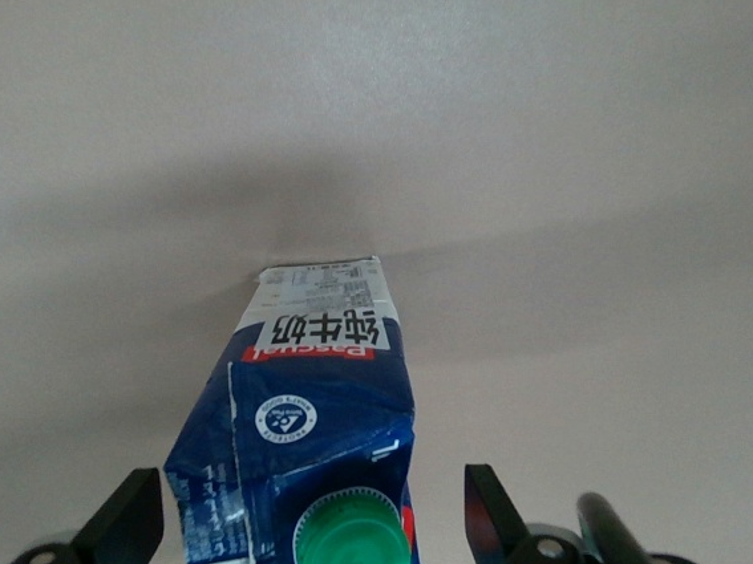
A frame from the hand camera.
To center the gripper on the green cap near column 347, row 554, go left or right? right
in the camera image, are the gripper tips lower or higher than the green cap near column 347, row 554 higher
